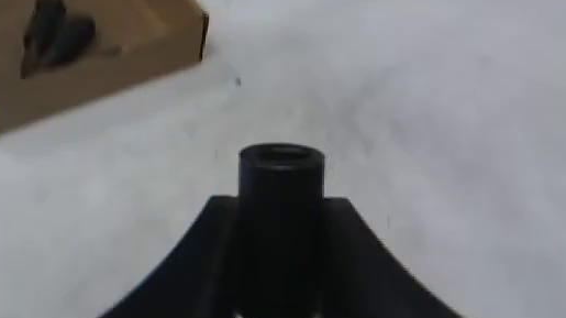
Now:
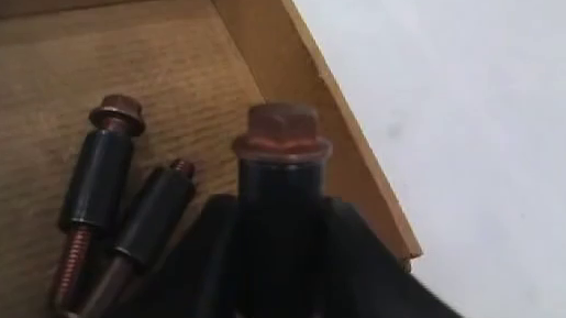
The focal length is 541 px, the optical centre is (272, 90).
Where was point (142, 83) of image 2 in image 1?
out of view
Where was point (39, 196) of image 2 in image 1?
[13, 38]
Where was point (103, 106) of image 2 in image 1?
out of view
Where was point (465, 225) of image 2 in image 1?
[276, 37]
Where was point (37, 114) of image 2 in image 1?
[11, 12]
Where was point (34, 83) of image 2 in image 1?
[8, 2]
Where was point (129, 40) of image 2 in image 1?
out of view
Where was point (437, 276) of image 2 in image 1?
[254, 57]
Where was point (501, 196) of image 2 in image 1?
[305, 25]
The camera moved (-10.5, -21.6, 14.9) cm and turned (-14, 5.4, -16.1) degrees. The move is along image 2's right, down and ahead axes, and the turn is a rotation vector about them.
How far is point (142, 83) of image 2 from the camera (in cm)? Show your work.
Match in image 1: out of view, so can't triangulate
Depth ≈ 23.0 cm
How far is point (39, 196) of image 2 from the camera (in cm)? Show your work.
Match in image 1: (13, 38)
Lens distortion: small
Corrected for the turn = (13, 38) rotated by (14, -5.4, 16.1) degrees = (-27, -196)
Parallax in y = -196 − 196 = -392 px
Pixels from centre = -196 − 90 = -286 px
Depth = (focal length × move down − pixels from centre × move ahead) / parallax = (541 × (-21.6) − (-286) × 14.9) / (-392) = (-11685.6 − (-4261.4)) / (-392) = -7424.2 / (-392) = 18.9 cm
